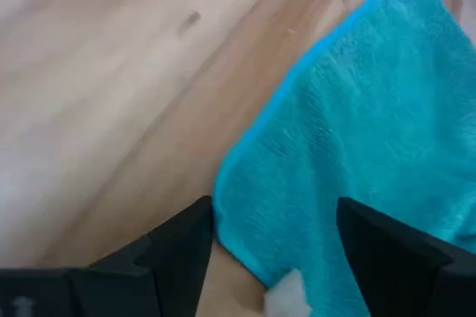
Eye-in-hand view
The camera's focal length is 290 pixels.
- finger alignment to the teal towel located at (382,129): 6.2 cm right, 2.0 cm up
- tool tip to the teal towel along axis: 5.3 cm
